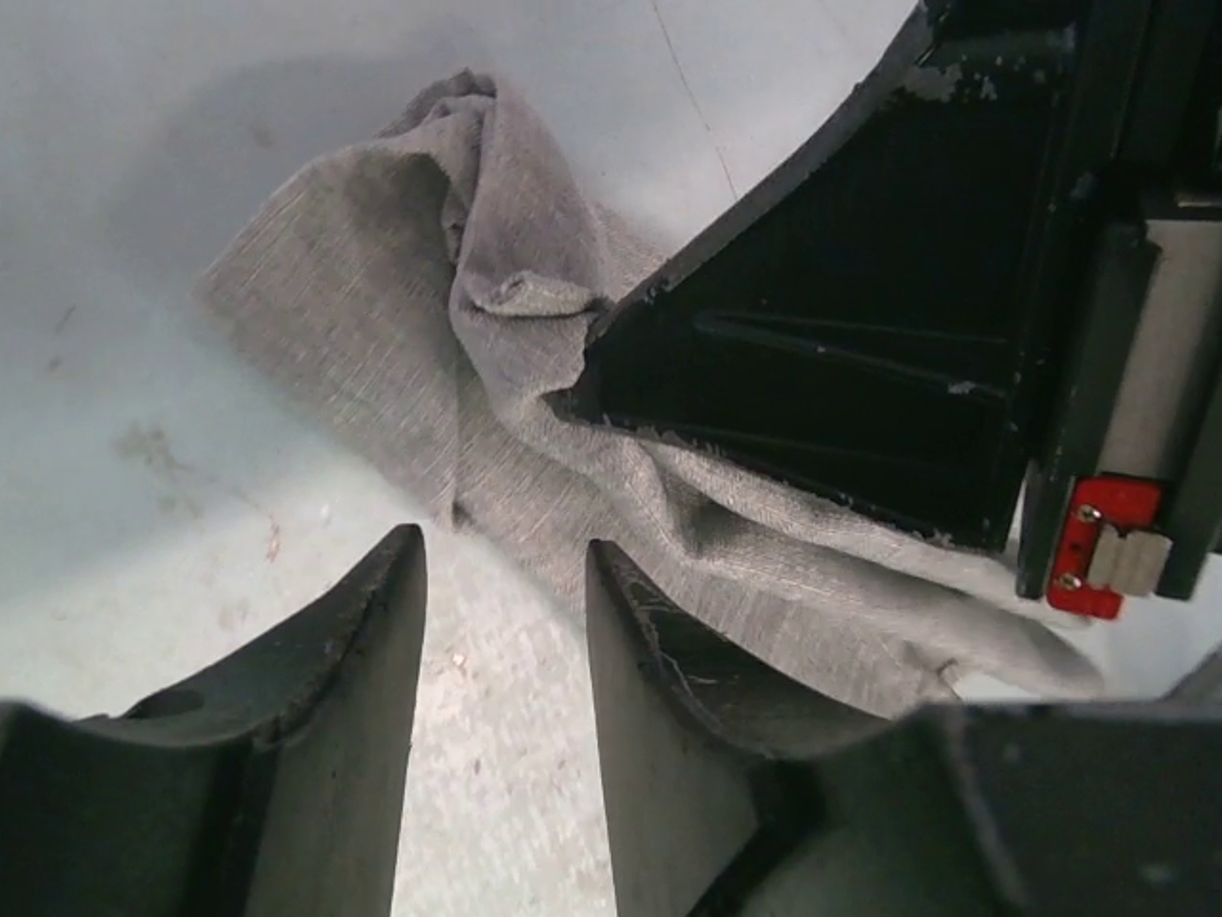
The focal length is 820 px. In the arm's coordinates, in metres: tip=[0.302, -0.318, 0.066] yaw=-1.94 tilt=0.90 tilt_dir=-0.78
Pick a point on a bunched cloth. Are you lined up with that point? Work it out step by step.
Bunched cloth: pixel (461, 306)
Going straight down, the gripper lands at: (401, 520)
Error right in the image ≈ -0.002 m
Error up in the image ≈ 0.046 m
Image right, in the arm's axes = (cos(yaw), sin(yaw)) = (cos(-1.94), sin(-1.94)) = (-0.361, -0.933)
Image up, in the arm's axes = (-sin(yaw), cos(yaw)) = (0.933, -0.361)
Move = error right · image right + error up · image up = -0.002 · (-0.361, -0.933) + 0.046 · (0.933, -0.361) = (0.044, -0.015) m
Target = tip + move = (0.302, -0.318) + (0.044, -0.015) = (0.346, -0.333) m
Length of the move = √(0.044² + (-0.015)²) = 0.046 m
Lined up (within 0.02 m)? 0.046 ≥ 0.02, so no
